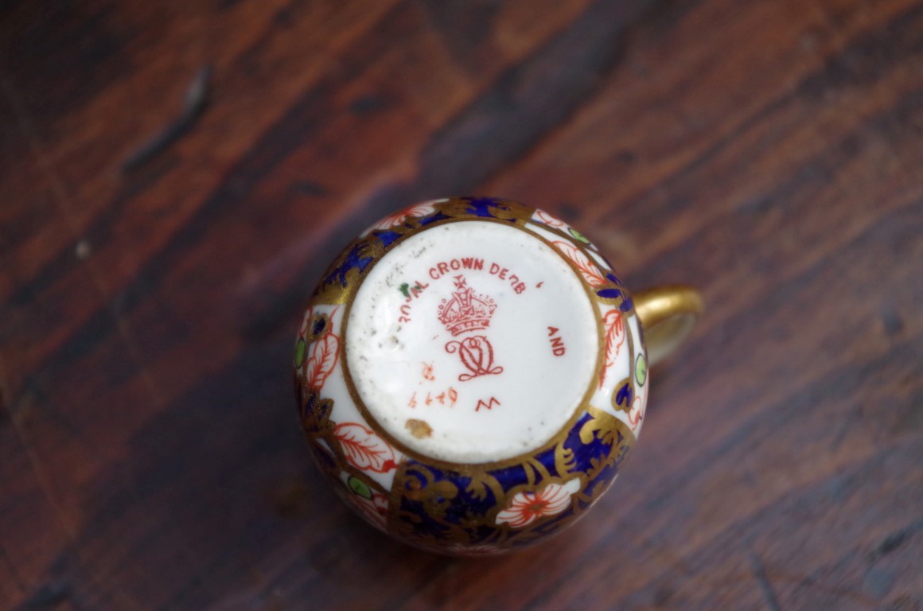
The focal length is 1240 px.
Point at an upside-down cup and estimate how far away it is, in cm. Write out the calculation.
Pixel: (477, 372)
Edge pixels: (305, 433), (699, 297)
Span in the image = √((699 − 305)² + (433 − 297)²) = 417 px
Real span ≈ 5.6 cm
Distance from the camera = focal length × real span / span in the image = 1240 × 5.6 / 417 = 16.7 cm
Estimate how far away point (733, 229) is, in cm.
21.8
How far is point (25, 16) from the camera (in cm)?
22.5
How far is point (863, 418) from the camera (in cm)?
20.8
